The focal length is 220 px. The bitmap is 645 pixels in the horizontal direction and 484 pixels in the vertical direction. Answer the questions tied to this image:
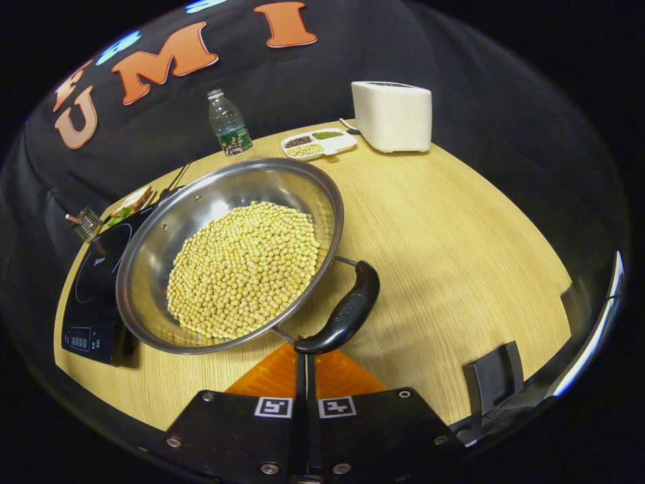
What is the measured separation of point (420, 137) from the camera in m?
0.314

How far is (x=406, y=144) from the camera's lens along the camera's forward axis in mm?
328

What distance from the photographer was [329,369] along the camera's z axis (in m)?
0.095

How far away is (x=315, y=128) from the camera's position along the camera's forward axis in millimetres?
523

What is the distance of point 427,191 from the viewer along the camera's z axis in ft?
0.878

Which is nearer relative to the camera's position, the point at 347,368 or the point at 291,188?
the point at 347,368

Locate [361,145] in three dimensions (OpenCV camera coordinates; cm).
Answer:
(8.5, -22.5, 39.8)

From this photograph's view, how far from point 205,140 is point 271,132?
0.225m

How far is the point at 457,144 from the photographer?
59.6 cm

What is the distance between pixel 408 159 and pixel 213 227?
34.0 centimetres

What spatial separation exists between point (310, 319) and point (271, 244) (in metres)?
0.098

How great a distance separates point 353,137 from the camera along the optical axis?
0.398m

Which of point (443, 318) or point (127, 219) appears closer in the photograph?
point (443, 318)

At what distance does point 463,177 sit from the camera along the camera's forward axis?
0.923 feet

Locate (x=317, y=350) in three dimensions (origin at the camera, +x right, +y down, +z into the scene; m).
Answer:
(-0.002, 0.067, 0.103)

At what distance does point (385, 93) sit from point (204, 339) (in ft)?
1.441

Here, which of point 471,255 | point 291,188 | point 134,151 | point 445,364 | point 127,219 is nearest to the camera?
point 445,364

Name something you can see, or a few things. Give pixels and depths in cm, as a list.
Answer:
- desk [455, 256]: 19.1 cm
